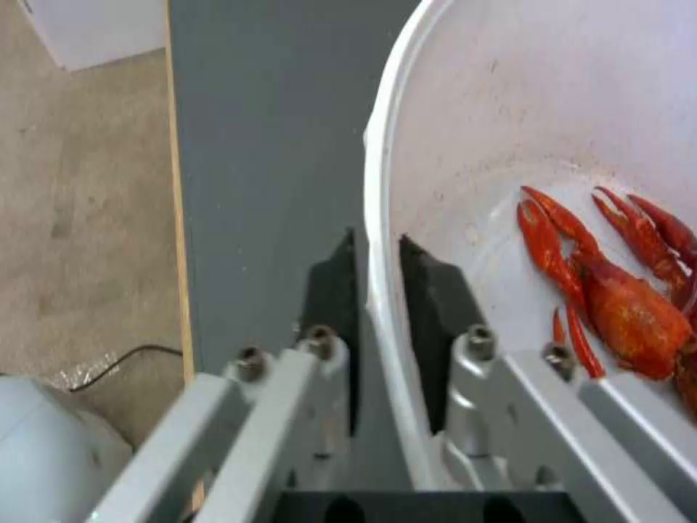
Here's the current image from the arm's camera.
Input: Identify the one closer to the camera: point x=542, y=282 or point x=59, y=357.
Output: point x=542, y=282
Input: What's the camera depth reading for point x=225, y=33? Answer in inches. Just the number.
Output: 9.6
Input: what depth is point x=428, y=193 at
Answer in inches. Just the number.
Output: 6.6
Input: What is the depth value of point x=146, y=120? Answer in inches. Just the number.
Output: 45.4
